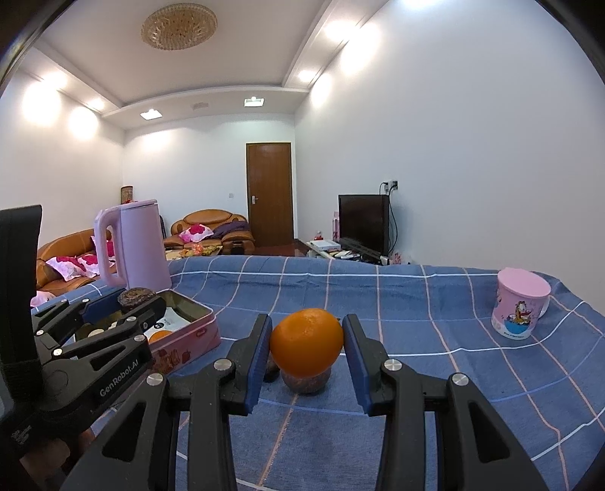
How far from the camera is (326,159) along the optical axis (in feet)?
9.219

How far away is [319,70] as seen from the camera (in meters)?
2.480

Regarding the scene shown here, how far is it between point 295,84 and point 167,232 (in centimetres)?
347.7

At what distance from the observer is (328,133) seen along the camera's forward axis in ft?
8.582

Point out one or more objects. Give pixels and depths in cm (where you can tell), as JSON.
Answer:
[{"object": "box", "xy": [189, 339], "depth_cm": 24.7}, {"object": "pink cartoon mug", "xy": [520, 306]}, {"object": "blue checked cloth", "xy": [415, 332], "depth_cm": 29.9}]

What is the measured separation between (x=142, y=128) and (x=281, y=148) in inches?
117.32

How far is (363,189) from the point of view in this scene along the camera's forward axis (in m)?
2.054

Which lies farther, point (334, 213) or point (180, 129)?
point (180, 129)

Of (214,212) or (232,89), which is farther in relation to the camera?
(214,212)

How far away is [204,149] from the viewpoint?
375.6 centimetres

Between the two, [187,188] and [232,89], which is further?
[187,188]

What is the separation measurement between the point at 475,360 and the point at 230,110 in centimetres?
481.7

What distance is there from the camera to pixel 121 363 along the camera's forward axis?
81 millimetres

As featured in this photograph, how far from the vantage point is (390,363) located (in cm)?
7.3

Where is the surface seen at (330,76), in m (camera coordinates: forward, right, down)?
(2.294, 0.328, -2.359)

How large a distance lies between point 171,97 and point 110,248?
249.9 cm

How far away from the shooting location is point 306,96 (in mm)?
3244

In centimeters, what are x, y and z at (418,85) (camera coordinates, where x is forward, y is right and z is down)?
(107.8, 75.9, -116.5)
